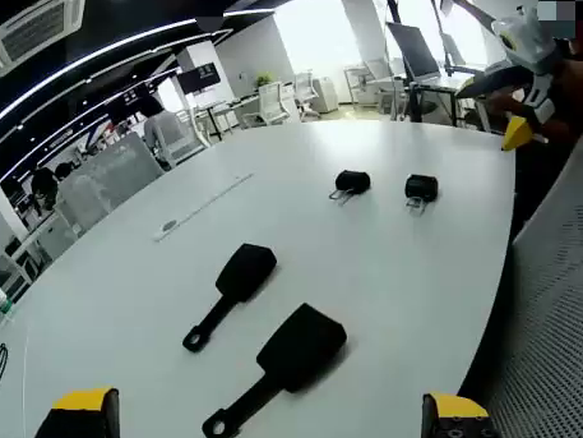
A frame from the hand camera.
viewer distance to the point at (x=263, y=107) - 306.2 cm
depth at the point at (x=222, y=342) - 25.9 cm
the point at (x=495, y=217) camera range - 29.0 cm
